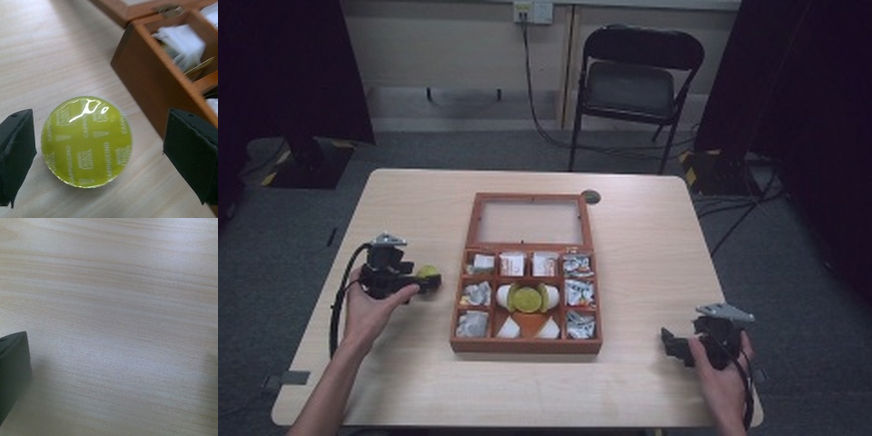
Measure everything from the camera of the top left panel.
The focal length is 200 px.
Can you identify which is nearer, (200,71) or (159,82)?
(159,82)

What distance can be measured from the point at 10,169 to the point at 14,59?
0.12 m

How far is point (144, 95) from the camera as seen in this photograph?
167mm

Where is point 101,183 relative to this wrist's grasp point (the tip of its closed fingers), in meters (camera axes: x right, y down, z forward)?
(0.002, 0.034, -0.005)

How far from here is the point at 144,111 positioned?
175 millimetres

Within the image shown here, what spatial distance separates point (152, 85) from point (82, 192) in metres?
0.09

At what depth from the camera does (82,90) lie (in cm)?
16.9

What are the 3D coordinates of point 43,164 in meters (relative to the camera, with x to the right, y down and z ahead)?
(-0.046, 0.039, 0.133)

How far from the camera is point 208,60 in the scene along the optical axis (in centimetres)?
17.0

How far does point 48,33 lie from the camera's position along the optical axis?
0.609ft

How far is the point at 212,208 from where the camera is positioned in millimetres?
155

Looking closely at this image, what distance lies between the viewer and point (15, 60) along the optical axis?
161 millimetres

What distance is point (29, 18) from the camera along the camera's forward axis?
18.7 cm

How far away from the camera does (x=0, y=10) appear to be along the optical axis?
181 mm

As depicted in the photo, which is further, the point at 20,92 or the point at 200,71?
the point at 200,71

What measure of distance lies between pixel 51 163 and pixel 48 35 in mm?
131

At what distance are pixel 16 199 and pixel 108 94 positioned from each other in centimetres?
10.7

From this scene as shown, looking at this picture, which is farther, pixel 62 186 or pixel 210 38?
pixel 210 38

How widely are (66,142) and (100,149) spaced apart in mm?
19

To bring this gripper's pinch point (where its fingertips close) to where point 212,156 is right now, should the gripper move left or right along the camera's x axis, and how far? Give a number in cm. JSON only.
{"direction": "right", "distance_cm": 4.1}

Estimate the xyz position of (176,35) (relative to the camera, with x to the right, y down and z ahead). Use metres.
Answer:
(0.052, -0.058, 0.163)

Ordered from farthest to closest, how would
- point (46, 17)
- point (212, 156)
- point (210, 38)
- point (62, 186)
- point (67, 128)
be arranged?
point (46, 17)
point (210, 38)
point (62, 186)
point (67, 128)
point (212, 156)

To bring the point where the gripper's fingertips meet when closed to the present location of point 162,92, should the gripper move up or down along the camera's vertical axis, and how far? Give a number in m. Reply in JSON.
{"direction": "up", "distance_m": 0.020}

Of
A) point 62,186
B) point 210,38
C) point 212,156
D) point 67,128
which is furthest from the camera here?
point 210,38

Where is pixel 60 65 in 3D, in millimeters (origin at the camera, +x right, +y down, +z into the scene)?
(-44, -39, 173)

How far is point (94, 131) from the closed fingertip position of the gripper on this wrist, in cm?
0.7

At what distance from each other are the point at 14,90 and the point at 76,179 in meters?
0.09
